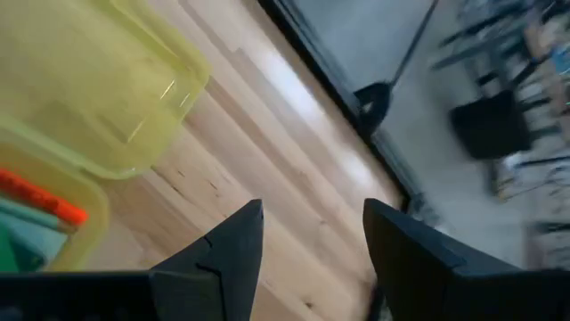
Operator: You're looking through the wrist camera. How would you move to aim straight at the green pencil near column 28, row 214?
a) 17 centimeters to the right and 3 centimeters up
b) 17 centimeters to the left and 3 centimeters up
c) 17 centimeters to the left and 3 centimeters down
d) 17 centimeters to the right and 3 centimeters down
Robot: c
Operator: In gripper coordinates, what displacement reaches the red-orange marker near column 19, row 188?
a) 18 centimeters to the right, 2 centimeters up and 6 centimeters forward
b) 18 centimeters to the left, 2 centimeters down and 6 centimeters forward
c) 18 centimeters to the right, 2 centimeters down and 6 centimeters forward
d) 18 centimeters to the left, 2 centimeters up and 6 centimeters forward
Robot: b
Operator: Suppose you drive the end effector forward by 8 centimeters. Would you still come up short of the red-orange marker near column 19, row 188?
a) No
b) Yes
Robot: a
